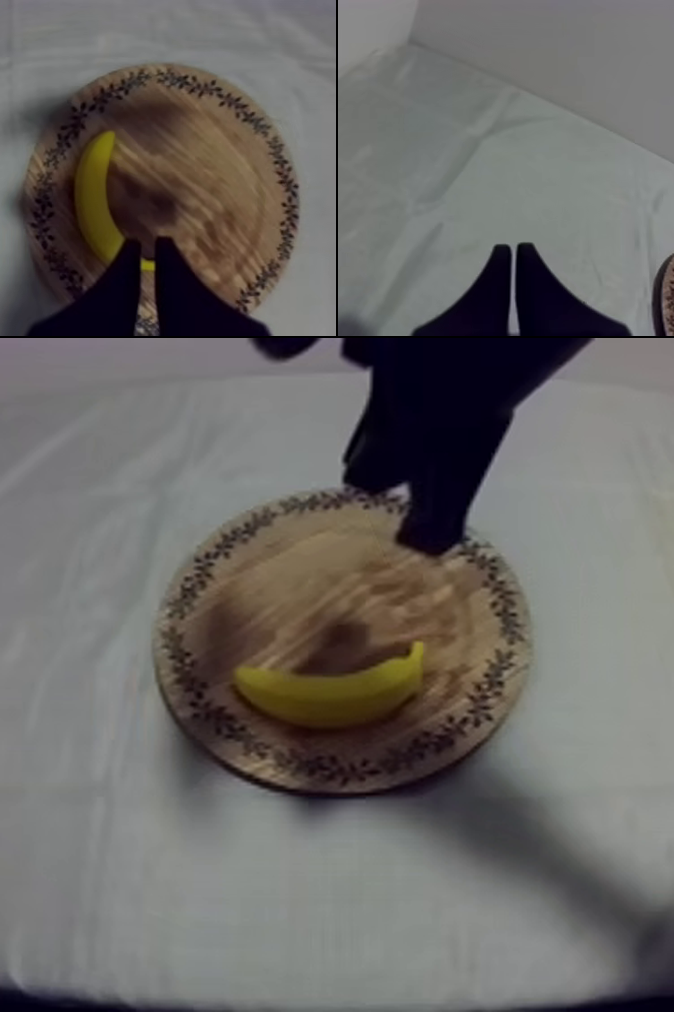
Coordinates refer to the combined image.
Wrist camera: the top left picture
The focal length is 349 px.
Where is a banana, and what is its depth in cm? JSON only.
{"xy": [90, 192], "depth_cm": 31.5}
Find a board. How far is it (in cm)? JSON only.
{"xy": [209, 171], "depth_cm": 37.3}
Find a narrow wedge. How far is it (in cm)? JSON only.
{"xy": [97, 216], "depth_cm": 31.4}
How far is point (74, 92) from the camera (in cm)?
34.7
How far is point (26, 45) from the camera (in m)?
0.340
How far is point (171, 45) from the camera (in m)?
0.380
